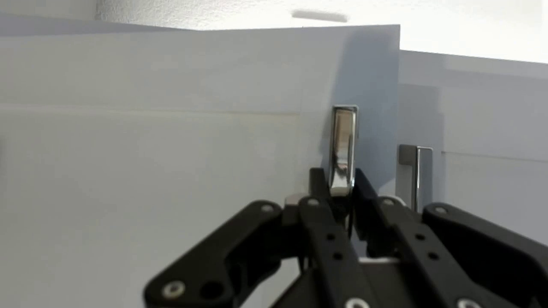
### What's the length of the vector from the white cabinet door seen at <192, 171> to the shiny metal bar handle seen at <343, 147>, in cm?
14.8cm

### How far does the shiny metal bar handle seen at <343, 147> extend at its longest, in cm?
4.3cm

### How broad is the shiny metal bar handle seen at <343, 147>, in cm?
1.1cm

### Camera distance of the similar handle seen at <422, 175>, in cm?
25.4cm

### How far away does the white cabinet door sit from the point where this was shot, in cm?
25.6cm

